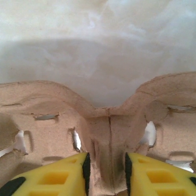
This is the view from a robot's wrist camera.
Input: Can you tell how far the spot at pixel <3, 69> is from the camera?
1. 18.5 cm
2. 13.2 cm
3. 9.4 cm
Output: 2. 13.2 cm
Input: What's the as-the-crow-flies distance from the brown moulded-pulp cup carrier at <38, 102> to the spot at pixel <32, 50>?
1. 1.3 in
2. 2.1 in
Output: 2. 2.1 in
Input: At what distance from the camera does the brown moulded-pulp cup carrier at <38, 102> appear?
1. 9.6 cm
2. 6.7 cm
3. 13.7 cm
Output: 1. 9.6 cm
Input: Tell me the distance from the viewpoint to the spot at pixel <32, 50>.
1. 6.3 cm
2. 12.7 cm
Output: 2. 12.7 cm
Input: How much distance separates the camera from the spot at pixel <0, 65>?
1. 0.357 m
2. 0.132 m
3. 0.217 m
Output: 2. 0.132 m
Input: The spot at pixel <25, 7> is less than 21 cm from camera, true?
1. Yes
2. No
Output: 1. Yes
